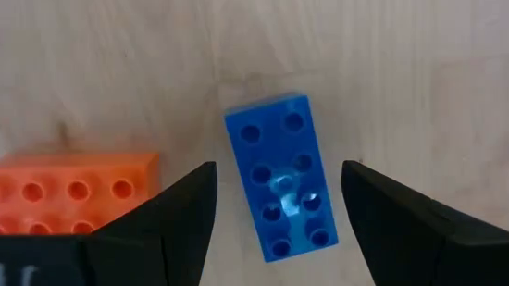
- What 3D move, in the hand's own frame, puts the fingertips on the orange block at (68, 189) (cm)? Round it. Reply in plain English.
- From the current fingertip position, the orange block at (68, 189) is reached by moving 8 centimetres to the left, 0 centimetres down and 0 centimetres back.
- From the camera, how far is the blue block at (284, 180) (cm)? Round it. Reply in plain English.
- Looking through the camera, the blue block at (284, 180) is about 12 centimetres away.
